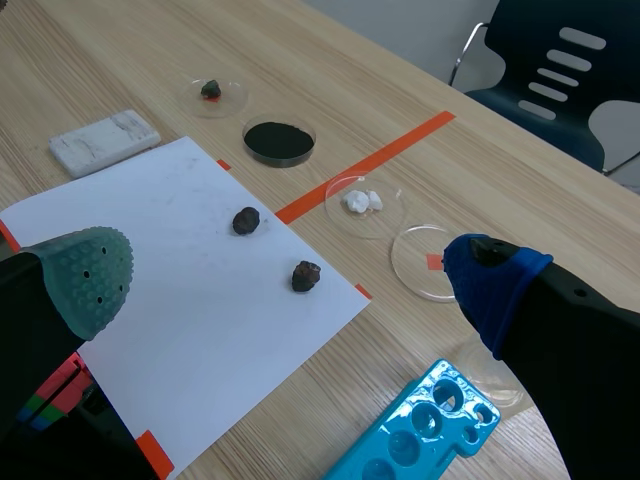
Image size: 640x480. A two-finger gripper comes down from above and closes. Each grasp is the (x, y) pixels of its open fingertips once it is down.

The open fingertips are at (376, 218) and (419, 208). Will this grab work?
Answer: No

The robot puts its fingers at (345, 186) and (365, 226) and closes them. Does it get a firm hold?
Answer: Yes

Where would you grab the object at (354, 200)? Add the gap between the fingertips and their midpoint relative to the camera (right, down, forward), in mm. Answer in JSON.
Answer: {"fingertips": [[351, 184], [374, 225]], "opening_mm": 61, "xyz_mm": [39, -36, 429]}

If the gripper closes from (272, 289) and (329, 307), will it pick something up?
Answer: No

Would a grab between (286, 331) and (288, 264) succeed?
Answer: No

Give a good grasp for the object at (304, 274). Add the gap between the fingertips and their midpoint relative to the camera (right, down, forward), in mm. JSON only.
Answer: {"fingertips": [[281, 275], [329, 283]], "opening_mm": 45, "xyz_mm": [-19, 39, 361]}

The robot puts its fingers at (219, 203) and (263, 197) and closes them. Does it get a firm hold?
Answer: No

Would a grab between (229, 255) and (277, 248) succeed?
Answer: No

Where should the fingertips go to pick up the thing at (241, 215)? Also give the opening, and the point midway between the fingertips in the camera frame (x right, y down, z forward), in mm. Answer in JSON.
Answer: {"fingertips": [[222, 225], [270, 223]], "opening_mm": 47, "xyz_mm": [-80, -13, 392]}

